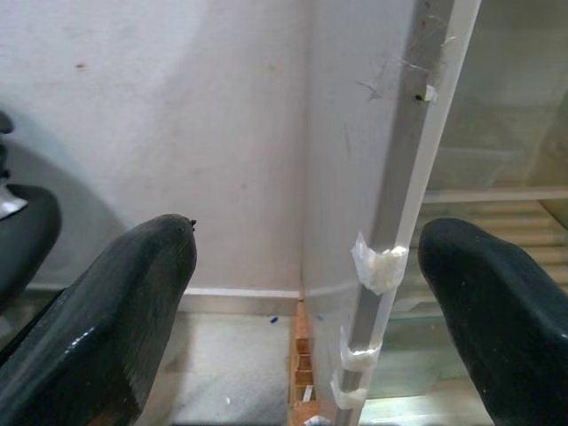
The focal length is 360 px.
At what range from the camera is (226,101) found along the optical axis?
2.113 feet

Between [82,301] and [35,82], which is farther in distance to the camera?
[35,82]

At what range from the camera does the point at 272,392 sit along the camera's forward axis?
2.738 ft

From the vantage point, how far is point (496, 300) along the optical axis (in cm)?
6.9

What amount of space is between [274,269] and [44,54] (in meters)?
0.624

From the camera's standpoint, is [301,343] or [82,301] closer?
[82,301]

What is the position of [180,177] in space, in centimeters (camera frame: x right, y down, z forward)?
(-21.7, -7.3, 74.5)

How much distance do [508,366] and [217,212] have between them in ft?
2.487

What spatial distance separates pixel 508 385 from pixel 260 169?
2.233 ft

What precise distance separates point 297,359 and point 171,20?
0.683 m

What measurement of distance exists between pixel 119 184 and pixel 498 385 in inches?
31.39

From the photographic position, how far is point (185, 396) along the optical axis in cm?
82.4

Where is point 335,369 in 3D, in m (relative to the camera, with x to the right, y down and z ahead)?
(0.055, 0.173, 0.397)

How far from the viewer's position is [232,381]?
2.795 ft

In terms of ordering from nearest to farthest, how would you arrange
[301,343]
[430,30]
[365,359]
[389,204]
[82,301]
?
[82,301] < [430,30] < [389,204] < [365,359] < [301,343]

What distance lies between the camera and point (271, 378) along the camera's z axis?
0.859 m

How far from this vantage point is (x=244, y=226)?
0.819 m

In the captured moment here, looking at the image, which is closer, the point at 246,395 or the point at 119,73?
the point at 119,73

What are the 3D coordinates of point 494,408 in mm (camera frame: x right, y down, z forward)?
(41, 38, 71)

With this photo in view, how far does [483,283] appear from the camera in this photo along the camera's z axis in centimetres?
7.3

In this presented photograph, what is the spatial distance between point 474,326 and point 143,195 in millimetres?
780

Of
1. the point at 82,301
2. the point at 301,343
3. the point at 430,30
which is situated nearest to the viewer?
the point at 82,301

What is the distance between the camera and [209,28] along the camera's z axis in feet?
1.874
